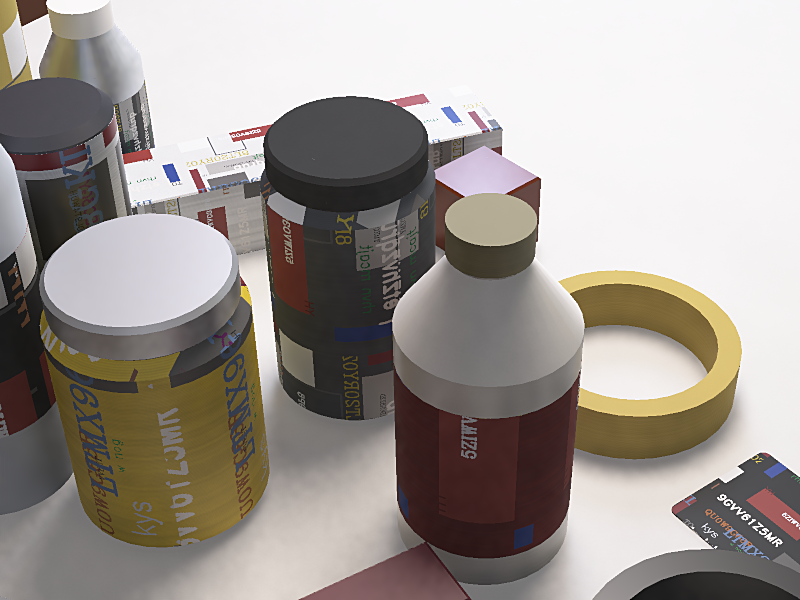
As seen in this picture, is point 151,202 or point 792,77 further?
point 792,77

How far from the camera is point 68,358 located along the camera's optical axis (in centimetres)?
47.0

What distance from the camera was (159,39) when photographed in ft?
2.77

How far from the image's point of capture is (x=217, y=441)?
0.49 meters

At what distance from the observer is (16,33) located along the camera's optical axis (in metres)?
0.61

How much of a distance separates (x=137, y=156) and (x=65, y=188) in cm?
15.1

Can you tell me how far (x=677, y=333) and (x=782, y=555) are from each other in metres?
0.13

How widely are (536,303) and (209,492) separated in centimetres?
14.7

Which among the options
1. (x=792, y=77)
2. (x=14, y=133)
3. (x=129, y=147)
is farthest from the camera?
(x=792, y=77)

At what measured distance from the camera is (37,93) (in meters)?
0.53

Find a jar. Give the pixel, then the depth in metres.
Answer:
(156, 378), 0.464 metres

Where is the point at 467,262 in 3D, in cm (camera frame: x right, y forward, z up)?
(2.2, 43.8, 1.2)

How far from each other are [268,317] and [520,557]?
189mm

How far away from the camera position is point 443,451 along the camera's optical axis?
0.47 metres

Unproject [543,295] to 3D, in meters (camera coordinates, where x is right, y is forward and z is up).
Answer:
(0.048, 0.451, 0.001)

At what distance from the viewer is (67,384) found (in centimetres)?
47.6

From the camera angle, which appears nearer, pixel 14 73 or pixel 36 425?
pixel 36 425

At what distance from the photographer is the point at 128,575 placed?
513mm
